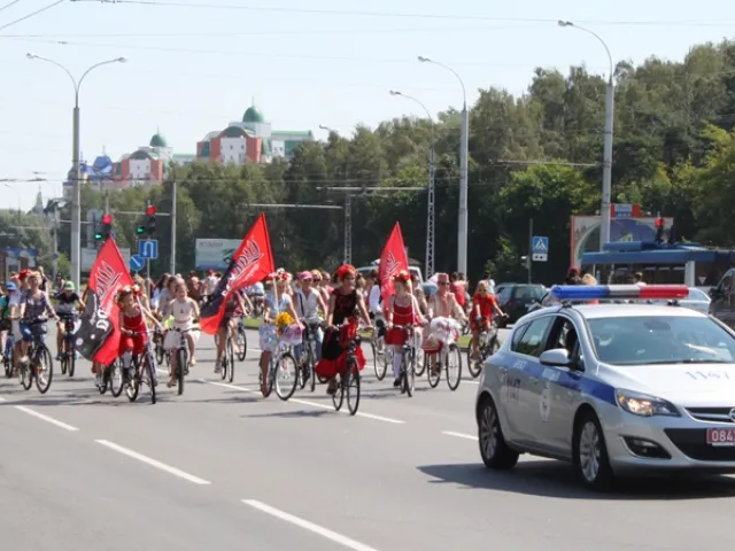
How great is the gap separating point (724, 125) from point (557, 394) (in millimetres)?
69396

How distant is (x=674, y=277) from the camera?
4935 centimetres

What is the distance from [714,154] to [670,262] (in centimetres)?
2478

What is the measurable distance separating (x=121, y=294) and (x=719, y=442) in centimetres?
1193

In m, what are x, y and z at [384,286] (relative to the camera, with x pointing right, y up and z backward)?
(0.29, -0.19, -28.64)

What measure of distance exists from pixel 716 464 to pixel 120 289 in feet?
41.8

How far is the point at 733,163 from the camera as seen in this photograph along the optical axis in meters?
67.7

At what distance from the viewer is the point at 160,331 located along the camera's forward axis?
80.3ft

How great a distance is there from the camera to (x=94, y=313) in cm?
2324

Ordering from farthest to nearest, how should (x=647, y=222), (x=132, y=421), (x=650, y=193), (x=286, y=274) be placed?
(x=650, y=193), (x=647, y=222), (x=286, y=274), (x=132, y=421)

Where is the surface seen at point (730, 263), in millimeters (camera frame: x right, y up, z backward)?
(10721, 356, -48858)

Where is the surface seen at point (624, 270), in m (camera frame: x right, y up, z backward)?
(7.90, 0.16, -50.92)

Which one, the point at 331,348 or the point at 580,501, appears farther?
the point at 331,348

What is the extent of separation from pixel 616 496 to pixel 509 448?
182 cm

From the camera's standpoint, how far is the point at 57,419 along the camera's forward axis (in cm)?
1903

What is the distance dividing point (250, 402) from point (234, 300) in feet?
18.5

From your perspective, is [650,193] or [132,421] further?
[650,193]

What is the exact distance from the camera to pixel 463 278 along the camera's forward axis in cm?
3160

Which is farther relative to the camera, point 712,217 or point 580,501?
point 712,217

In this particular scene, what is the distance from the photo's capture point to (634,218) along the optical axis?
64.8 meters

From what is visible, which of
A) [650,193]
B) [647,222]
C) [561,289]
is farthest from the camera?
[650,193]

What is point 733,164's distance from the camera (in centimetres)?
6749

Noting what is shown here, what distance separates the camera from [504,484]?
41.6 ft
